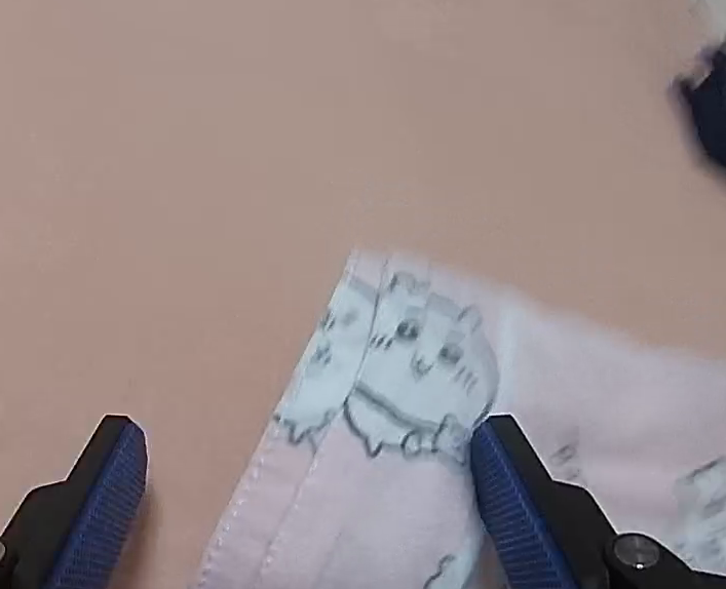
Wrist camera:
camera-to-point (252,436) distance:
16.1 centimetres
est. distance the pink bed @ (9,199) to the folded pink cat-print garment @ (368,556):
14.0 centimetres
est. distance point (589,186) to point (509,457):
21.5 centimetres
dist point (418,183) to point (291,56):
7.6 centimetres
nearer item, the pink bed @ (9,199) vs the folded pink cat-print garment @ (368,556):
The folded pink cat-print garment
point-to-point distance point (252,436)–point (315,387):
3.9 centimetres
